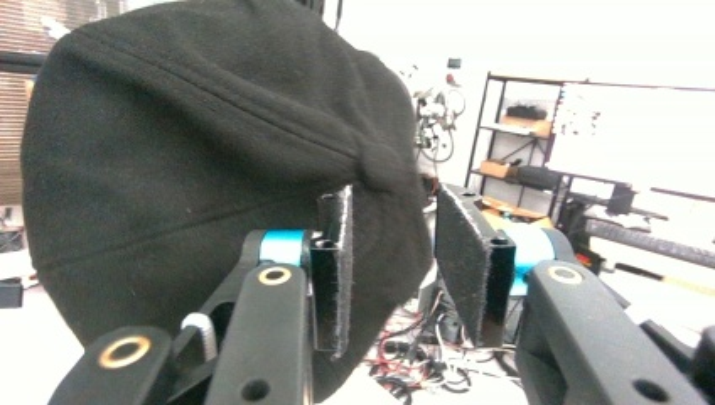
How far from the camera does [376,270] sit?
0.158m

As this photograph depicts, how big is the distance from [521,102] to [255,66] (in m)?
3.273

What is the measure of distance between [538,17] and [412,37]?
1052 mm

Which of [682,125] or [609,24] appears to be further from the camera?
[609,24]

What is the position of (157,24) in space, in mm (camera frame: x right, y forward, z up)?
(-79, 145, 71)

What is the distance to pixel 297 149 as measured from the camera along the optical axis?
146 mm

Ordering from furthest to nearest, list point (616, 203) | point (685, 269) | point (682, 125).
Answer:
point (616, 203)
point (682, 125)
point (685, 269)

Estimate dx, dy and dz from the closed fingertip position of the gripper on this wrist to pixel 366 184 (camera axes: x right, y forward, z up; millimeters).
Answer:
(-5, 40, 14)

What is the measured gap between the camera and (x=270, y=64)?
0.511 ft

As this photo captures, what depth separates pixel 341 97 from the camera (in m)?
0.167

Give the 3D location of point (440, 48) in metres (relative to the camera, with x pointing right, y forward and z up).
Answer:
(0.752, 3.281, 1.381)

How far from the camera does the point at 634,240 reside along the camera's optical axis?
3.956 feet

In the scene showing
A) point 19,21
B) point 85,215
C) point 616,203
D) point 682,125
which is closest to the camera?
point 85,215

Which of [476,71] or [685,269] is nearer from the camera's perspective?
[685,269]

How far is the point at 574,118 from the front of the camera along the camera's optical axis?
1436 mm

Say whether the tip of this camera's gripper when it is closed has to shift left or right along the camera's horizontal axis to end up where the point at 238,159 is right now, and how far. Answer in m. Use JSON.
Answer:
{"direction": "left", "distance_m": 0.055}

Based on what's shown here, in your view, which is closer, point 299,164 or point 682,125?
point 299,164

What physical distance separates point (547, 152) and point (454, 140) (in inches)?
73.87

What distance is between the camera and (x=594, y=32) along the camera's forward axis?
2498 millimetres

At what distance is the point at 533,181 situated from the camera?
9.297 feet

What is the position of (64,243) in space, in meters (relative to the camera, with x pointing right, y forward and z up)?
(-0.108, 0.134, -0.015)

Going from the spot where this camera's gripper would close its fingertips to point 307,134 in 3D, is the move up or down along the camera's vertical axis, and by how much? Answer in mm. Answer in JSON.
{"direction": "up", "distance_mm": 34}

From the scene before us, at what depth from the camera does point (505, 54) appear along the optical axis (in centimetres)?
292.3

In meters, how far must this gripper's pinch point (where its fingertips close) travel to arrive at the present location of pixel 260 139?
0.063

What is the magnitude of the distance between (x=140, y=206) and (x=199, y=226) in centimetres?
2.3

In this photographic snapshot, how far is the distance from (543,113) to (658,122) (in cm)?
168.7

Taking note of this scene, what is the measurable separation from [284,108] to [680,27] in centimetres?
303.5
